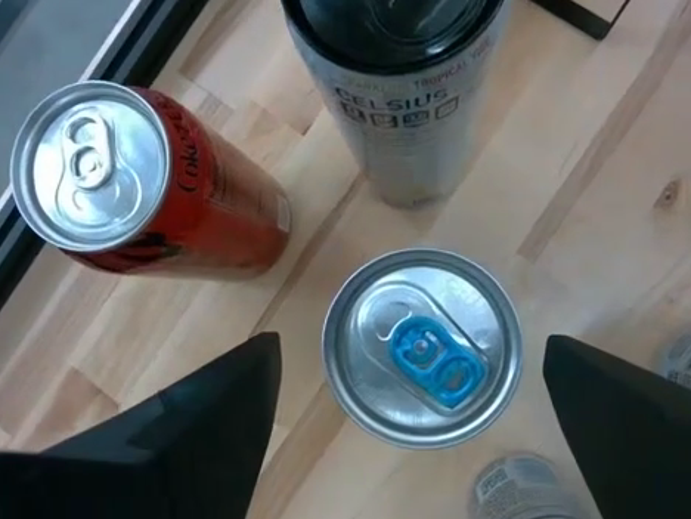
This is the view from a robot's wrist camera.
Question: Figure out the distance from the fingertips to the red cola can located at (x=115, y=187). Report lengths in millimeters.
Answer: Roughly 106 millimeters.

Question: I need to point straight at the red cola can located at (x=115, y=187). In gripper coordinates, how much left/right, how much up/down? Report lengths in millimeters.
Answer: 89 millimeters to the left and 30 millimeters up.

